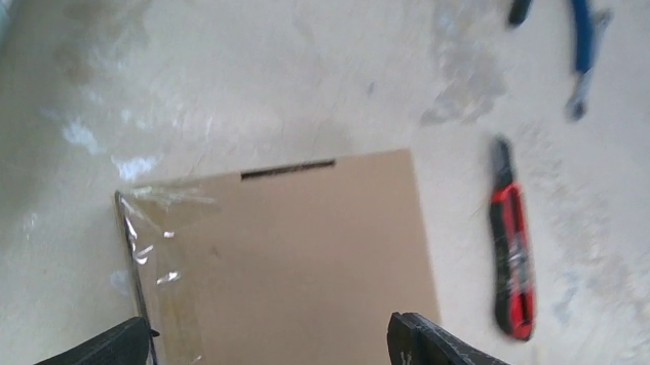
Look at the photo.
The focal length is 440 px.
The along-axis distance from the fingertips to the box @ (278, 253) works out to 80 millimetres.
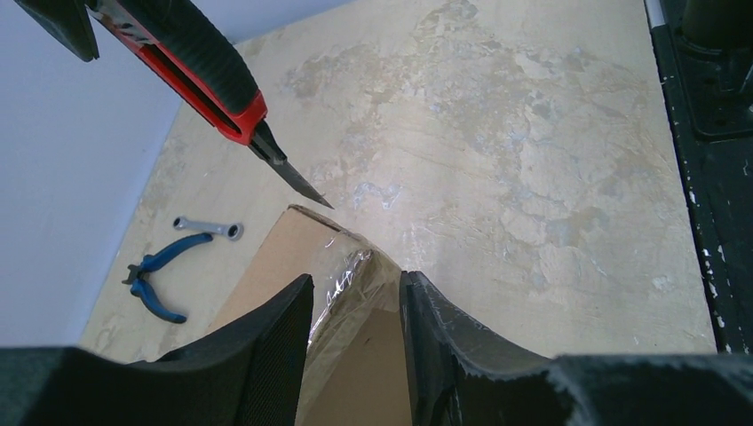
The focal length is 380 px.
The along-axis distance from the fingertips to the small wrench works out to 225 millimetres.
